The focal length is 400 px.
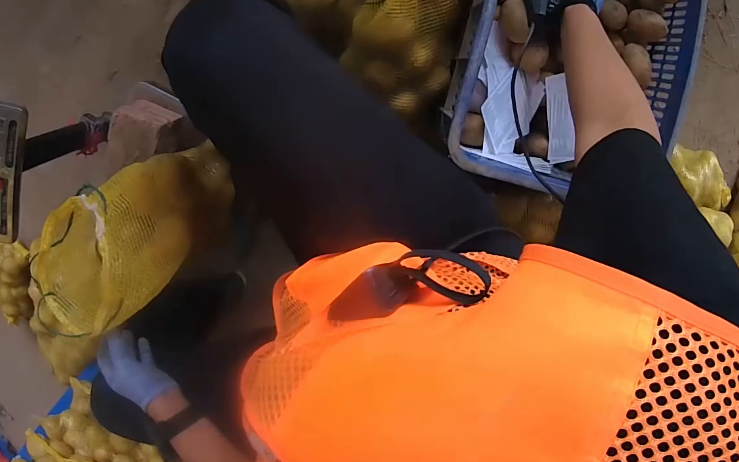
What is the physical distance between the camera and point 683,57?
0.428m

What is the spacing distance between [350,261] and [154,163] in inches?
12.31

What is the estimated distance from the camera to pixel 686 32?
41.4cm

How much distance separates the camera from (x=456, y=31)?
527mm

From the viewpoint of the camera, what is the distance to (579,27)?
372 mm

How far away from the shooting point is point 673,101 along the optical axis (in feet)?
1.508

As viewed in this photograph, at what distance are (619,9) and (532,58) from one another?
0.184 meters

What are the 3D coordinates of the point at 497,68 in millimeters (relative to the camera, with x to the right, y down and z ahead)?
(187, -227, 524)

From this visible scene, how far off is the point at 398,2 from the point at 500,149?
0.255m

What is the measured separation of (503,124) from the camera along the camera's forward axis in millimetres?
550

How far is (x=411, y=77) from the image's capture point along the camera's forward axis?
1.828 ft

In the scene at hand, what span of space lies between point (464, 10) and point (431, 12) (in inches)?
1.99

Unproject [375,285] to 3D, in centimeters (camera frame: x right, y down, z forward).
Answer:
(0.5, 4.7, 34.8)

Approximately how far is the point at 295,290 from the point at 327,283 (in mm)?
49

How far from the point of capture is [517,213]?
69.6 centimetres

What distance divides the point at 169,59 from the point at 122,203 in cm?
19.4

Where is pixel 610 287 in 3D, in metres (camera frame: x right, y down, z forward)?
(0.105, 0.029, 0.154)

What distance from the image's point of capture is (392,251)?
357 millimetres
